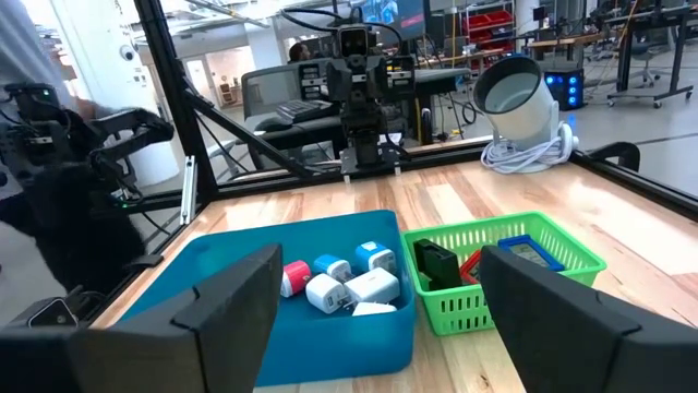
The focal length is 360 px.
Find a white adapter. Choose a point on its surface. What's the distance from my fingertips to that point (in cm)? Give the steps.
Where the fingertips would meet: at (384, 259), depth ≈ 10.9 cm
White adapter: at (374, 287), depth ≈ 35.7 cm
Forward = object depth - fingertip depth = 35.7 - 10.9 = 24.8 cm
Right of the fingertips ≈ 1.4 cm
Down from the fingertips ≈ 7.0 cm
Total distance = sqrt(forward^2 + right^2 + down^2) = sqrt(24.8^2 + 1.4^2 + 7.0^2) = 25.8 cm
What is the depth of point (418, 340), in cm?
31.8
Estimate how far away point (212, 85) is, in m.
4.05
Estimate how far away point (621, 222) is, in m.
0.44
